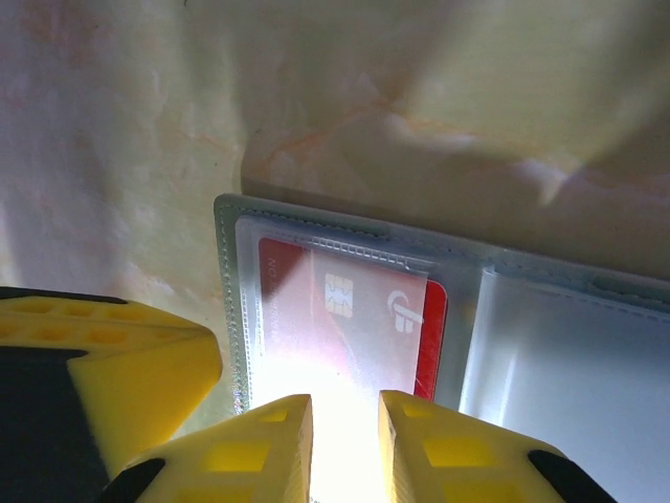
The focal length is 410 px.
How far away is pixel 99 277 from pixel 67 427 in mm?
134

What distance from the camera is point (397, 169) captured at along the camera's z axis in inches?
3.78

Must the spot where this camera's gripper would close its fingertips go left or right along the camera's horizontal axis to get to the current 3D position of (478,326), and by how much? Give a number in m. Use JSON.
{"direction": "right", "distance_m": 0.028}

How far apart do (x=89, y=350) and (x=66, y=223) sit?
14.7cm

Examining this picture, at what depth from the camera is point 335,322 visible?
0.11 metres

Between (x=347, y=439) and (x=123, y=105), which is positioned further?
(x=123, y=105)

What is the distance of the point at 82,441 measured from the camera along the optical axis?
0.09 meters

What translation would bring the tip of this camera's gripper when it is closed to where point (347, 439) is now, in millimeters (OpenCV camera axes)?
(1, 20, 29)

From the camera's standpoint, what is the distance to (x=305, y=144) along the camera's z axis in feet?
0.36

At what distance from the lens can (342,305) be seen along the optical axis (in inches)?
4.16

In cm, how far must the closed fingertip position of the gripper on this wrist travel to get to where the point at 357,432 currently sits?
3.0

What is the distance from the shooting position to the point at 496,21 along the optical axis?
2.97 inches

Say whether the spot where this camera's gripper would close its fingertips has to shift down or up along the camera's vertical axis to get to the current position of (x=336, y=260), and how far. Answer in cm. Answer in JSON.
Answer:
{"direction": "up", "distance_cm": 3.4}

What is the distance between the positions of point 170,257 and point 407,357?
108mm

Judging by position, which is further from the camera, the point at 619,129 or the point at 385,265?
the point at 385,265

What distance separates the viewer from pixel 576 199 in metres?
0.08

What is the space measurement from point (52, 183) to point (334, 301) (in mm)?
181

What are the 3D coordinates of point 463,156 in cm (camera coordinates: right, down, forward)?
(2.7, -2.0, 8.6)

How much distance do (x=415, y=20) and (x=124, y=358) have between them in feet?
0.33

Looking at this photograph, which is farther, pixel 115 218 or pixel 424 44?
pixel 115 218

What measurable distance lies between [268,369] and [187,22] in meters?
0.11

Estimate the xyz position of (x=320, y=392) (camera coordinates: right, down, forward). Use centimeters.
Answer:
(-0.5, 4.2, 12.1)

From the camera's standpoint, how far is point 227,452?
7.1cm

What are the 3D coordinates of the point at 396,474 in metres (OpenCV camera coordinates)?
(0.010, 0.038, 0.070)

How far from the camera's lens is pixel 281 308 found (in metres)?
0.12

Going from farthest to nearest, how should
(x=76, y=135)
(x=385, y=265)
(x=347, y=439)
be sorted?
1. (x=76, y=135)
2. (x=347, y=439)
3. (x=385, y=265)

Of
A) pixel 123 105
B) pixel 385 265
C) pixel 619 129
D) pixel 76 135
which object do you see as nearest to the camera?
pixel 619 129
